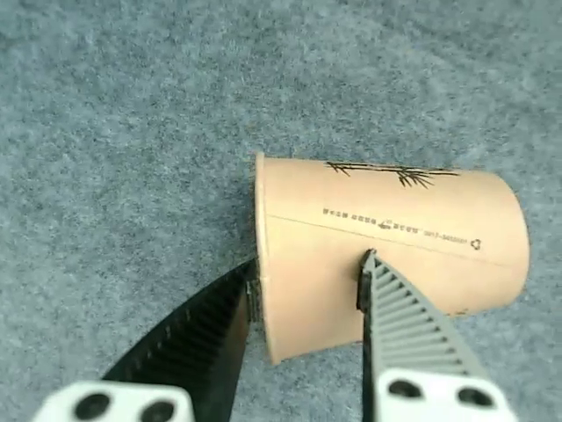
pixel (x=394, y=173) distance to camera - 13.9 centimeters
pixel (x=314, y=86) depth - 14.4 centimeters
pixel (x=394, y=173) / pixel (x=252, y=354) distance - 11.4 centimeters
